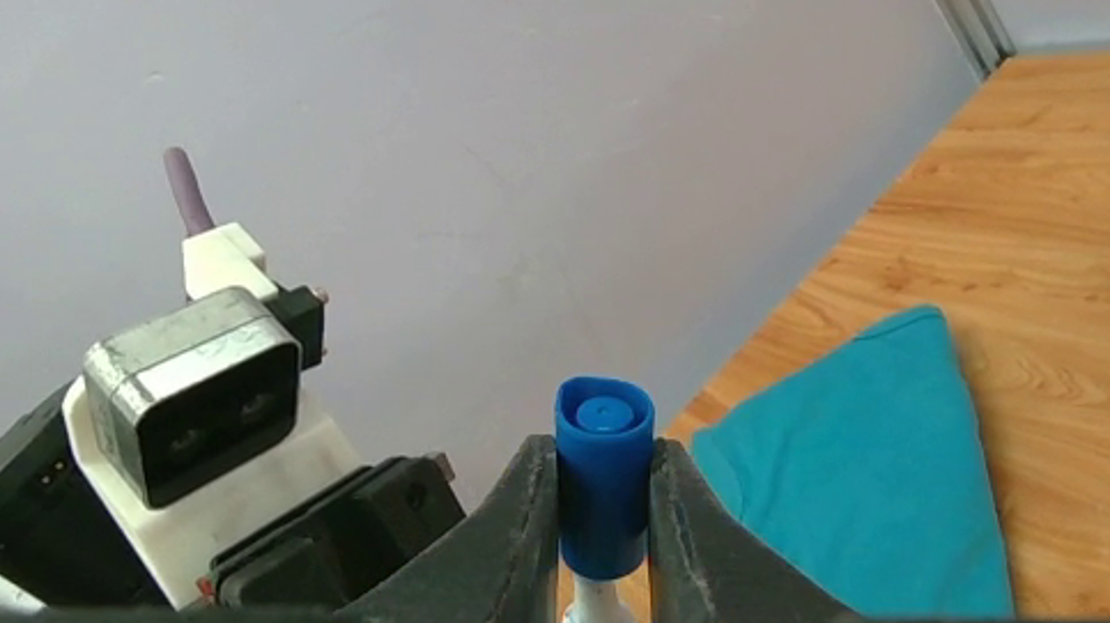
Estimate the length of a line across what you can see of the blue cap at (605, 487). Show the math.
True size ≈ 3.2 cm
Opposite edges: (605, 378), (605, 580)
Size in the image = 580 - 378 = 202 px
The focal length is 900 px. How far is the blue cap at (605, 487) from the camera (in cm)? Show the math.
Depth = focal length × true size / size in the image = 900 × 3.2 / 202 = 14.3 cm
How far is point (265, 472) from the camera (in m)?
0.231
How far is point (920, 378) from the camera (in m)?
0.575
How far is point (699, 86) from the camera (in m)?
0.795
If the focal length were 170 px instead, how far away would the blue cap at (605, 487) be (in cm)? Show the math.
Depth = focal length × true size / size in the image = 170 × 3.2 / 202 = 2.7 cm
